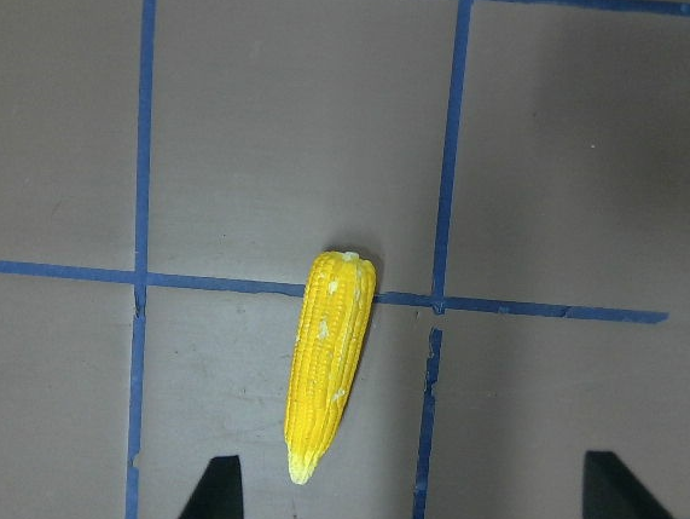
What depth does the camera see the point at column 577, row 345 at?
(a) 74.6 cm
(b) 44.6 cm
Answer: (b)
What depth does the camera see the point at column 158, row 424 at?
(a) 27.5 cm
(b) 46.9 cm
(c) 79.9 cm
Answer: (b)
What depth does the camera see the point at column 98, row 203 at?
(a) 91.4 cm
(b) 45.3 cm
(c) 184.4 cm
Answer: (b)
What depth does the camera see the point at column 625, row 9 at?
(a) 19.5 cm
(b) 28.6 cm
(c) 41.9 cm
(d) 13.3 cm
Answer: (c)
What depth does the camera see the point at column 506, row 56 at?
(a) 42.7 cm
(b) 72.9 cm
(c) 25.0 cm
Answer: (a)
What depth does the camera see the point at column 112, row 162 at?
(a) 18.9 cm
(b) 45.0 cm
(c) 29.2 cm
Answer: (b)
